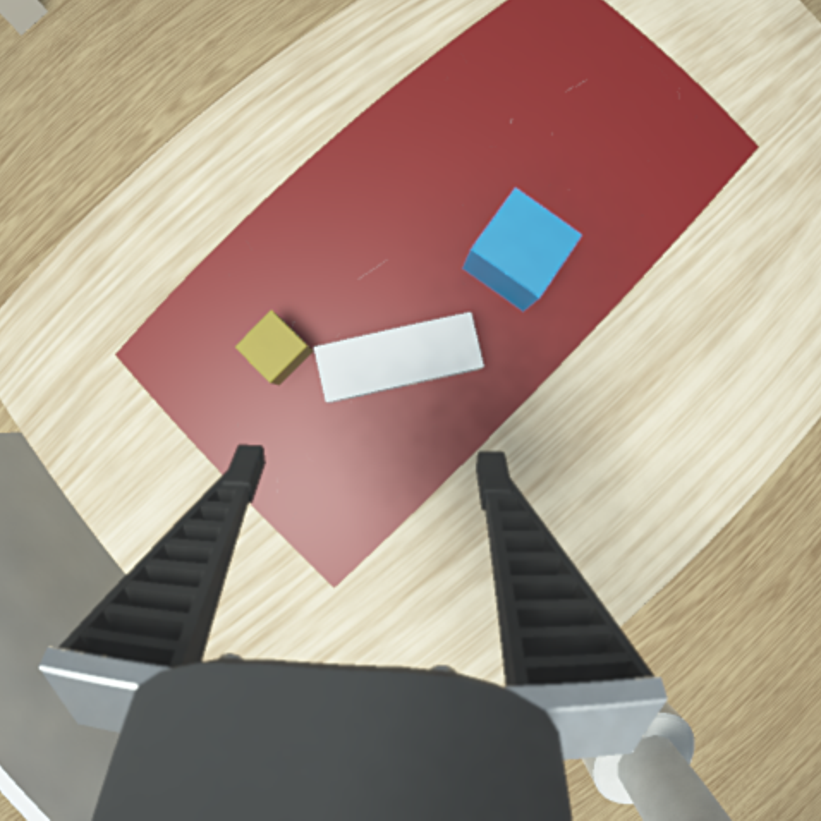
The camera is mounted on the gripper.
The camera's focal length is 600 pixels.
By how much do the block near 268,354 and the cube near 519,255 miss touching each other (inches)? 4.7 in
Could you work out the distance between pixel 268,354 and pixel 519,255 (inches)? 6.8 in
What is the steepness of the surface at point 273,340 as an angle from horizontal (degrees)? 0 deg
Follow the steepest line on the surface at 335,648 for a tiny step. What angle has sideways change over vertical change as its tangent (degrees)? 90 deg
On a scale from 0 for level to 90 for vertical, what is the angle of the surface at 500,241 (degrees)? 0 deg
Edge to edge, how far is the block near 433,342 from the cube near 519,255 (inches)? 1.1 in
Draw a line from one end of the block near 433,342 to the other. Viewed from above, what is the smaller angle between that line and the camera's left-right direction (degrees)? 13 deg
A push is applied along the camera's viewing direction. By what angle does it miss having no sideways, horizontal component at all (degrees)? 1 deg
